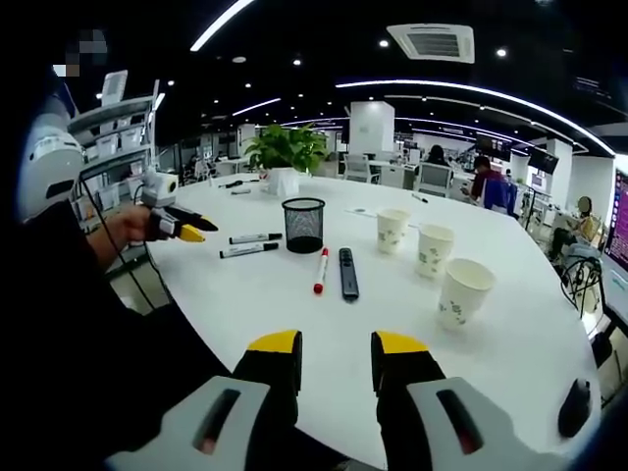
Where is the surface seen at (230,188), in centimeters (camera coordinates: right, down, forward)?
(-60.5, -31.4, 114.7)

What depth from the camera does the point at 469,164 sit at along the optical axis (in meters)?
4.651

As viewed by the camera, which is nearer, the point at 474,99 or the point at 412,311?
the point at 412,311

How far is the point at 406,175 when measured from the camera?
3.038 meters

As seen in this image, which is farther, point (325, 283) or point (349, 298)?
point (325, 283)

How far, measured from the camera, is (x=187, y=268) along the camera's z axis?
35.3 cm

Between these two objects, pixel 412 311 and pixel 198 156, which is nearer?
pixel 412 311

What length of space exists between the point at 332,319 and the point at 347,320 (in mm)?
21

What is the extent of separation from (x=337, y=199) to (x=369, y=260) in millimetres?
502

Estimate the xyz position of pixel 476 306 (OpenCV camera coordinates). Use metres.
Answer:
(0.180, 0.081, 0.195)

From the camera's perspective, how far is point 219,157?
572.4cm

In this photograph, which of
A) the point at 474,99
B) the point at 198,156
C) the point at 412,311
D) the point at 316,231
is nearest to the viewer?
the point at 412,311

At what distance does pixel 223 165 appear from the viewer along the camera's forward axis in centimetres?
565.9

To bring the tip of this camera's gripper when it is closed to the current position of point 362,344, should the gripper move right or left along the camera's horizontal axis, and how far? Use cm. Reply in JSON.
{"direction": "right", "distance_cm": 3.0}

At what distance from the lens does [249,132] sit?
579.1 centimetres

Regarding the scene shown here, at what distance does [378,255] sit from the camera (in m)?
0.424

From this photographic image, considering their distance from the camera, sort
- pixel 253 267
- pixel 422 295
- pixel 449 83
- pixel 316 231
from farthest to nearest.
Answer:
pixel 449 83, pixel 316 231, pixel 253 267, pixel 422 295

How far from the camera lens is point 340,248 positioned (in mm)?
420

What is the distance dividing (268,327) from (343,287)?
12.9 centimetres

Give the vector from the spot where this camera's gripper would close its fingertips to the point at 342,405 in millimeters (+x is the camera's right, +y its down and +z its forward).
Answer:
(3, 103, 22)

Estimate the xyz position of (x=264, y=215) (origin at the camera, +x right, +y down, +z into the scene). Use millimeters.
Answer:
(-210, -80, 656)

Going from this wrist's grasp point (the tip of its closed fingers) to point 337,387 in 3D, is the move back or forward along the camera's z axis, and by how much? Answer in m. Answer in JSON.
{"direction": "forward", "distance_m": 0.042}

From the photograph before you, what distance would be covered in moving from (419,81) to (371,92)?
1890 mm

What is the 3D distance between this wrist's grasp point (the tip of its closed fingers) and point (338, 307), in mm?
160

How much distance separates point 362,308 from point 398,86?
17.854 feet

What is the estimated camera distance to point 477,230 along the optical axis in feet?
1.922

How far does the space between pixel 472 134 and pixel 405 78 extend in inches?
136.43
